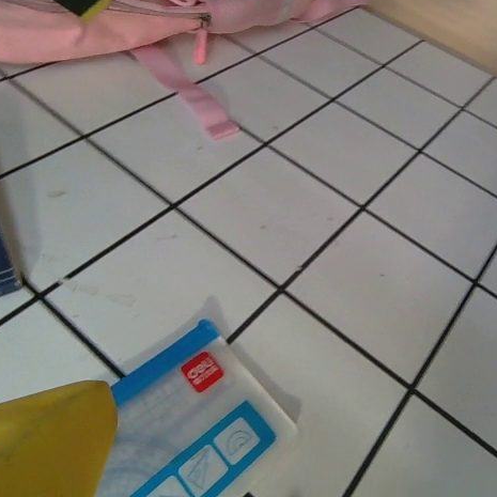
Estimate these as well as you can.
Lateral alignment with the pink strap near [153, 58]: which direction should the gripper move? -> Left
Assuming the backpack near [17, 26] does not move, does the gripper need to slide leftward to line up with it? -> Yes
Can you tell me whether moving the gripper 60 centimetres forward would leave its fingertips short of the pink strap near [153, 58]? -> No
